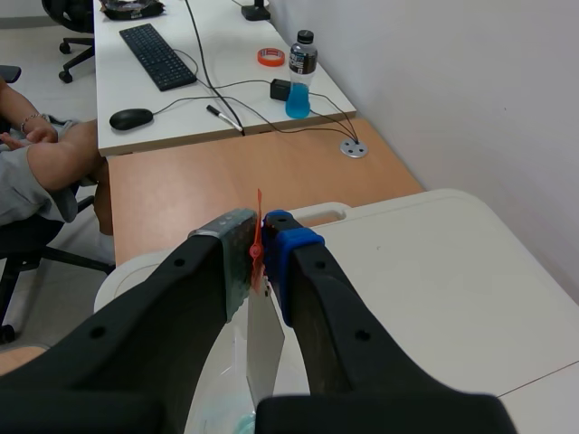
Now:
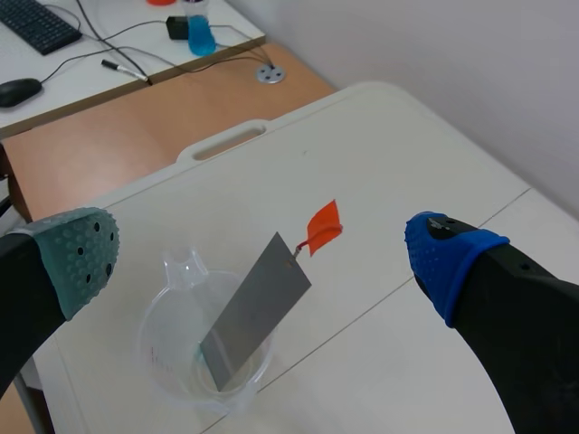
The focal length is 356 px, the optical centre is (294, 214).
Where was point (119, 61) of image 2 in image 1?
[222, 109]
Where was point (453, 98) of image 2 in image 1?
[535, 219]
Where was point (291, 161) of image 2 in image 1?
[365, 253]
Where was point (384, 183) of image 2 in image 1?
[452, 299]
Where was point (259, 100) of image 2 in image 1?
[338, 171]
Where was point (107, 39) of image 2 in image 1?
[217, 88]
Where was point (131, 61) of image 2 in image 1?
[232, 111]
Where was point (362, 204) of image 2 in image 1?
[426, 315]
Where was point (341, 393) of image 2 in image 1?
out of view
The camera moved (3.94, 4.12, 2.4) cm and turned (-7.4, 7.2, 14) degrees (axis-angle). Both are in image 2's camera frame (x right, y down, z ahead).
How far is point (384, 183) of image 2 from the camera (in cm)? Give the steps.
Same point in image 1: (452, 299)
Lens distortion: small
Corrected for the turn = (452, 299) rotated by (7.4, -7.2, -14) degrees = (409, 216)
Parallax in y = 216 - 183 = 33 px
Pixels from centre = 216 - 214 = 2 px
Depth = (focal length × move down - pixels from centre × move ahead) / parallax = (356 × 4.12 - 2 × 2.4) / 33 = (1466.72 - 4.8) / 33 = 1461.92 / 33 = 44.3 cm
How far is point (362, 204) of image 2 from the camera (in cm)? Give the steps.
Same point in image 1: (426, 315)
Lens distortion: small
Corrected for the turn = (426, 315) rotated by (7.4, -7.2, -14) degrees = (389, 237)
Parallax in y = 237 - 204 = 33 px
Pixels from centre = 237 - 214 = 23 px
Depth = (focal length × move down - pixels from centre × move ahead) / parallax = (356 × 4.12 - 23 × 2.4) / 33 = (1466.72 - 55.2) / 33 = 1411.52 / 33 = 42.8 cm
